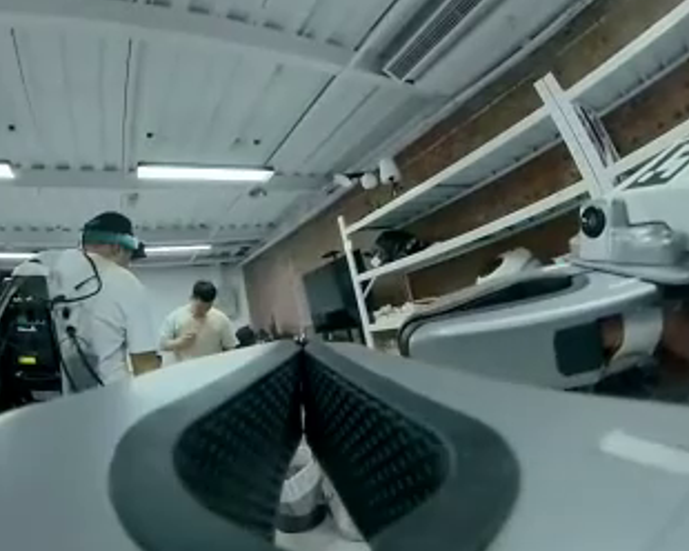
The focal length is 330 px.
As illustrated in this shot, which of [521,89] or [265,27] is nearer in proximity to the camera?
[265,27]

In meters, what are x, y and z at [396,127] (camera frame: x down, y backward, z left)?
(-1.477, -3.190, -0.567)

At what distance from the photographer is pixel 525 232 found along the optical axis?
7.839ft

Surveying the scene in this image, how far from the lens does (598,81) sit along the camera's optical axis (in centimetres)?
132.3

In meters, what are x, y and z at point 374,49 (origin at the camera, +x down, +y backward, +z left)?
(-1.660, -2.136, -0.271)

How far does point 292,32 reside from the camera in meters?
1.77

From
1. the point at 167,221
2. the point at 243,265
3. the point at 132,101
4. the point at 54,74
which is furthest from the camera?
the point at 243,265

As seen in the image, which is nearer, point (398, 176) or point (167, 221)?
point (398, 176)

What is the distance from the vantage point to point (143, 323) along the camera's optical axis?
953 millimetres

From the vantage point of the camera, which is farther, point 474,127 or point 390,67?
point 474,127

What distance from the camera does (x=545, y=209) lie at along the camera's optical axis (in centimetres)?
168.5

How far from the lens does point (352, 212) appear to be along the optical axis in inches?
160.24

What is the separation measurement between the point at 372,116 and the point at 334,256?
1.63 m

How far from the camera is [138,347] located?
3.070ft

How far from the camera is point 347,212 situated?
4.13m

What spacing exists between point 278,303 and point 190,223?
78.99 inches

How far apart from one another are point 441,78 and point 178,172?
2.26 meters

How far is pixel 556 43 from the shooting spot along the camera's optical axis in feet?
6.02

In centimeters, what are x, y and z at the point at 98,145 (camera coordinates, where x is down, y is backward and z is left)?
(-106.2, -237.1, 221.0)

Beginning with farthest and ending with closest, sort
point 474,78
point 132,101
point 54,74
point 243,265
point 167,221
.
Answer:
point 243,265, point 167,221, point 474,78, point 132,101, point 54,74

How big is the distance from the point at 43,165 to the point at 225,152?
1888 millimetres

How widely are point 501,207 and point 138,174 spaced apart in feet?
9.60

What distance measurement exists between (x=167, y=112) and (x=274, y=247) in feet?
11.52
